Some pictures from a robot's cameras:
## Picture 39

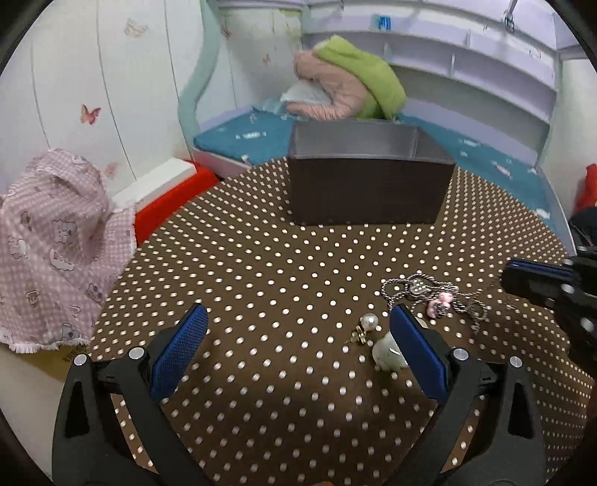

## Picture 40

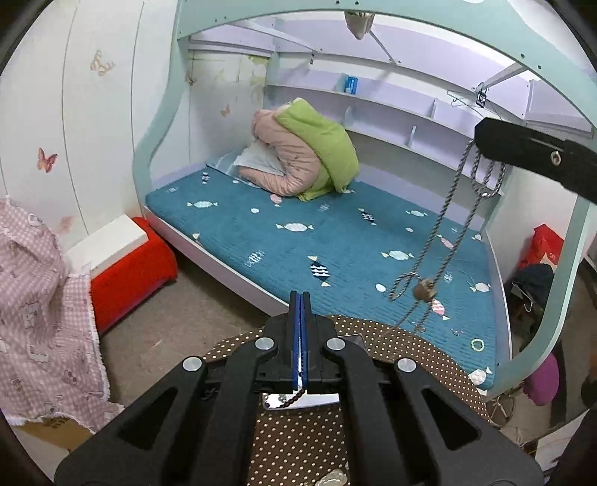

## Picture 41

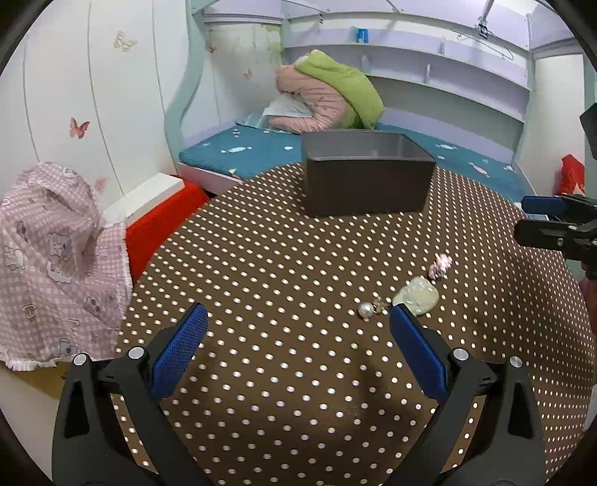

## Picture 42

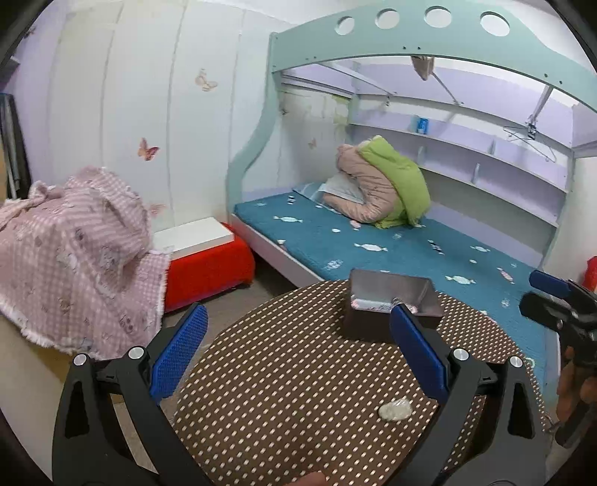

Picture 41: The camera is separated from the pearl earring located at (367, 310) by 15.5 centimetres.
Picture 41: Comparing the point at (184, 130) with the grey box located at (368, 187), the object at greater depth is the point at (184, 130).
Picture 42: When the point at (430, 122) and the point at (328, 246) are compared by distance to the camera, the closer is the point at (328, 246).
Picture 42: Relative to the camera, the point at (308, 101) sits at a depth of 151.0 centimetres.
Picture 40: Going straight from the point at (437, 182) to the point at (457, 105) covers 55.7 centimetres.
